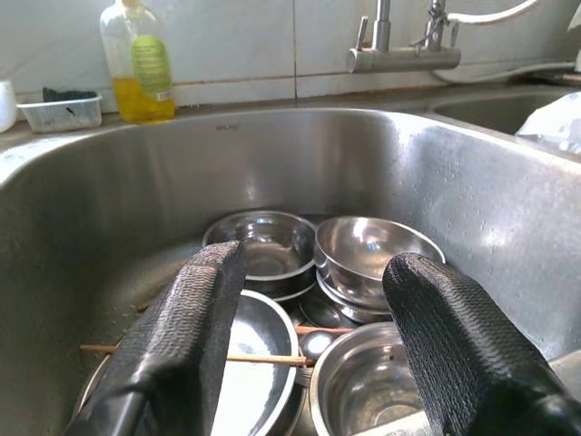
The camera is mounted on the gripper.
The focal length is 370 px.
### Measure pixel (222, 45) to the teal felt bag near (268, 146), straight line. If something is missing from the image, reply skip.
skip

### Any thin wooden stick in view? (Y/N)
Y

